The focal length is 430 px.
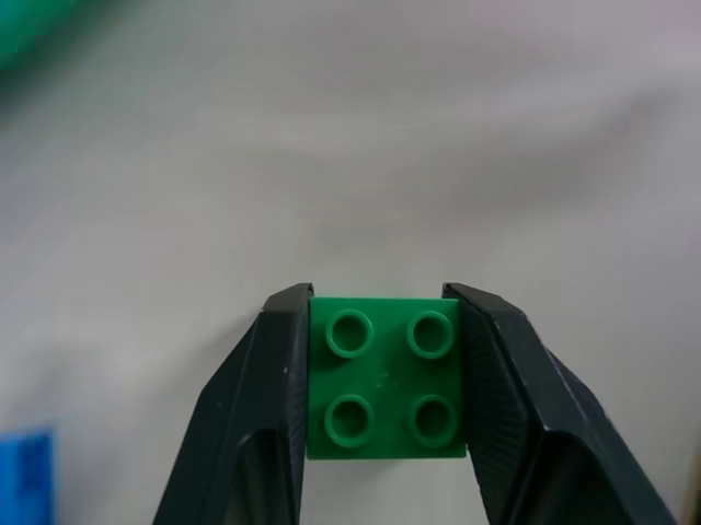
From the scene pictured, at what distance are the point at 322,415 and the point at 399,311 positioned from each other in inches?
0.98

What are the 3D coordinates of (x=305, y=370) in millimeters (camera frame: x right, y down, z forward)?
(-8, 20, 81)

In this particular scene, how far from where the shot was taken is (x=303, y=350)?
0.262ft

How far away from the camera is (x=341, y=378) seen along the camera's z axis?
0.272ft

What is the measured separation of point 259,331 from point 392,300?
2.8cm

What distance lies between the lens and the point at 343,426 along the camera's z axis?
0.08 metres

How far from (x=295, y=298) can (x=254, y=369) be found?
0.02 metres

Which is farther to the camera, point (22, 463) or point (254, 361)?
point (22, 463)

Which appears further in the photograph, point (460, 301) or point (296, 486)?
point (460, 301)

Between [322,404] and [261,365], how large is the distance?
0.79 inches

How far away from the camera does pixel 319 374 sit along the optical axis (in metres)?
0.08

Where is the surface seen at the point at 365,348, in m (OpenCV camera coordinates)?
(0.003, 0.016, 0.082)

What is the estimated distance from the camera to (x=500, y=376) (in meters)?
0.07

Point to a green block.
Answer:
(386,378)

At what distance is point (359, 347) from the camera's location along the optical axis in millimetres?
84

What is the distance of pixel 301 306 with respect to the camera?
82mm

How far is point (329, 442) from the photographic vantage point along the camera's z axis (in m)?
0.08
